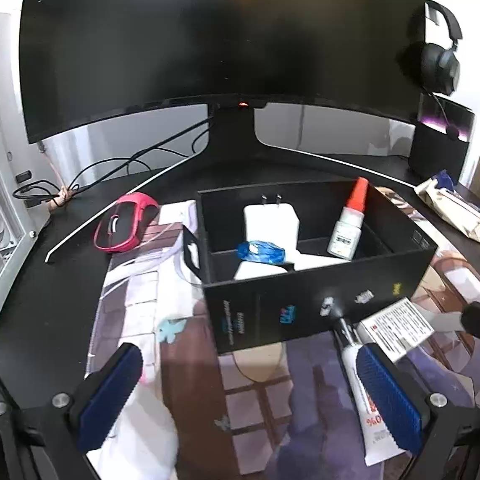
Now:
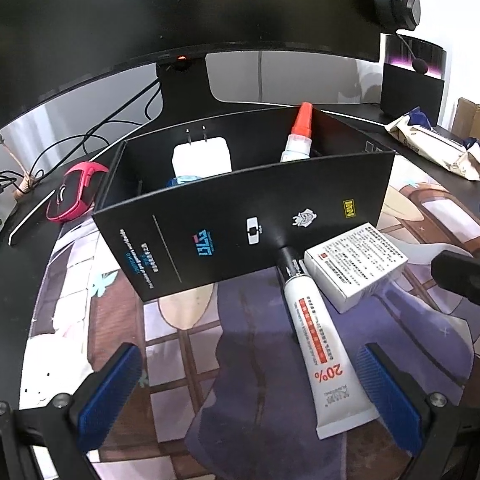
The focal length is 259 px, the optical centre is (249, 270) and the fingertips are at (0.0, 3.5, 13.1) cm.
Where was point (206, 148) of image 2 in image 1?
[278, 213]
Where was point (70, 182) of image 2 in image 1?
[123, 213]
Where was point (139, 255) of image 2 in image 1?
[232, 320]
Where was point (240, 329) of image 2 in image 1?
[307, 384]
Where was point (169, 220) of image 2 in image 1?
[266, 296]
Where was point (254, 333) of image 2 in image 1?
[319, 387]
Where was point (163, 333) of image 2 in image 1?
[240, 384]
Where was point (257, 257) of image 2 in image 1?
[321, 324]
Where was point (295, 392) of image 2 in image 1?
[350, 433]
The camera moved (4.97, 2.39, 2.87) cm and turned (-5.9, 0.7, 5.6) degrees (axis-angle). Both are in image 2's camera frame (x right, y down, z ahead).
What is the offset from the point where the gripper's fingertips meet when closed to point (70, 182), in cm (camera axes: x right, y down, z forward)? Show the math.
In image 1: (123, 213)
Lens distortion: too large to triangulate
Depth ≈ 23.2 cm
Right of the camera ≈ -20.5 cm
Down from the camera ≈ -10.1 cm
Offset = (right, down, depth) - fingertips = (-20.5, -10.1, 23.2) - (0.0, 3.5, 13.1) = (-20.5, -13.6, 10.1) cm
Between the fingers? no
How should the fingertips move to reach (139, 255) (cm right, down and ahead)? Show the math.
In image 1: (232, 320)
Lens distortion: too large to triangulate
Depth ≈ 13.2 cm
Right of the camera ≈ -6.0 cm
Down from the camera ≈ -0.8 cm
Offset = (right, down, depth) - fingertips = (-6.0, -0.8, 13.2) - (0.0, 3.5, 13.1) = (-6.0, -4.3, 0.1) cm
Between the fingers? no
